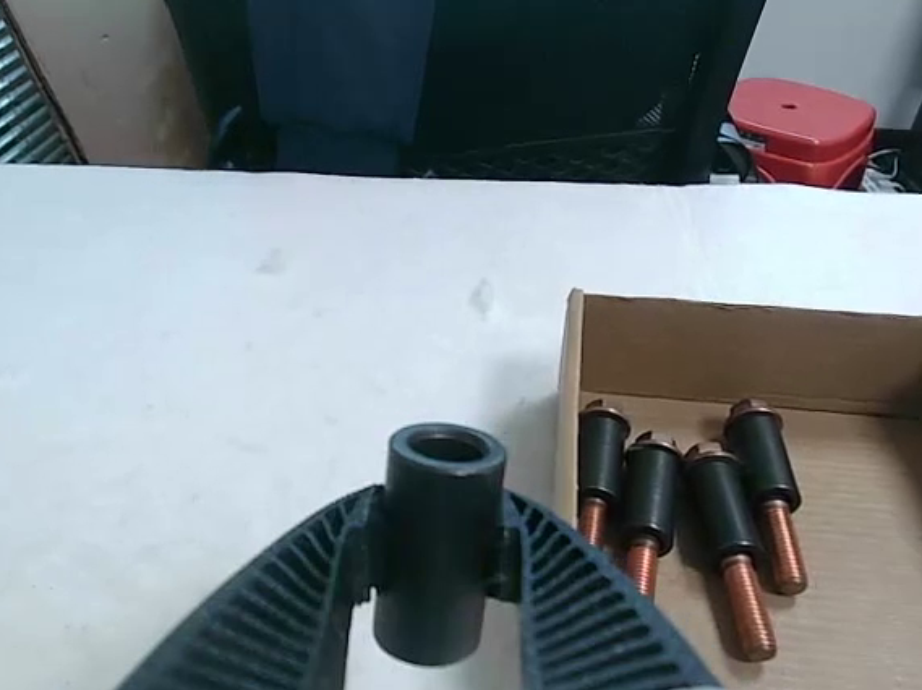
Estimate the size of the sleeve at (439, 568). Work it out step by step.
Physical size ≈ 4.3 cm
Edge pixels: (433, 664), (449, 423)
Size in pixels = √((449 − 433)² + (664 − 423)²) = 242 px
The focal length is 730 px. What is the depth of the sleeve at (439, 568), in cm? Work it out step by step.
Depth = focal length × physical size / size in pixels = 730 × 4.3 / 242 = 13.0 cm
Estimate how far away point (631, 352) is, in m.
0.282
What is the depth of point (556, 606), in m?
0.100
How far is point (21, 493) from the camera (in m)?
0.265
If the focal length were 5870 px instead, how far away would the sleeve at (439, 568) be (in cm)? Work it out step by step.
Depth = focal length × physical size / size in pixels = 5870 × 4.3 / 242 = 104.3 cm
